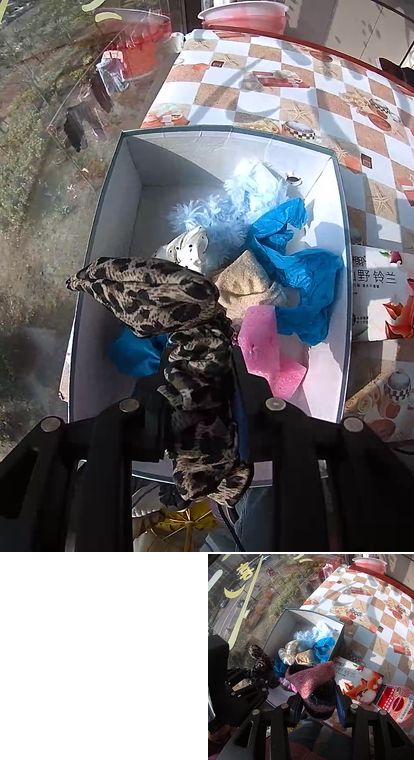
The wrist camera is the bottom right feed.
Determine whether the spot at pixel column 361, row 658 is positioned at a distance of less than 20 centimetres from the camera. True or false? False
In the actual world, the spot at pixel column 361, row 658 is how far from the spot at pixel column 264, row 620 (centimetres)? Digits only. 185.8
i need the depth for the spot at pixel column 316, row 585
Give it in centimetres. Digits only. 150.1
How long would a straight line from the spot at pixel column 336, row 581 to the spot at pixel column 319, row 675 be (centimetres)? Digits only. 50.5
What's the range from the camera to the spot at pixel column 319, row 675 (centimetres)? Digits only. 10.3
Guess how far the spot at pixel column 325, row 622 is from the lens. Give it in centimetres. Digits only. 28.3
